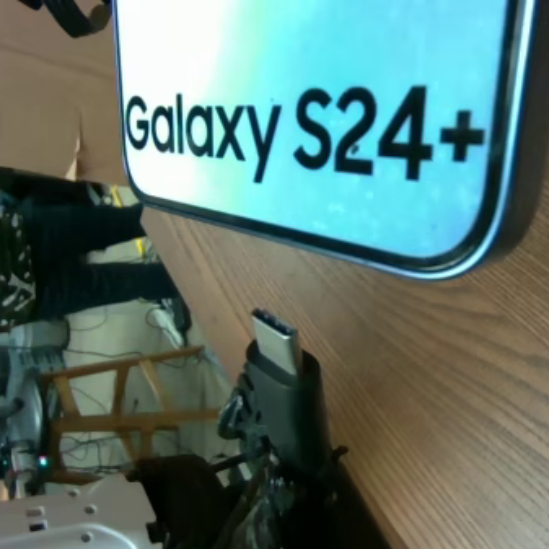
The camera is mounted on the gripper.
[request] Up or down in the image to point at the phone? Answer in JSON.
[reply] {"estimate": "up"}
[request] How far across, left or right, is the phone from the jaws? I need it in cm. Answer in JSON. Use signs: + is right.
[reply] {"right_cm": 0.3}
